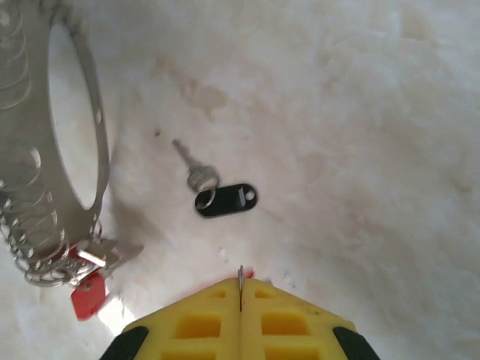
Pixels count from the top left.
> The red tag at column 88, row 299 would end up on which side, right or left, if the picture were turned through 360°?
Left.
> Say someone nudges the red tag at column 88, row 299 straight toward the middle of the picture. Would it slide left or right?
Right.
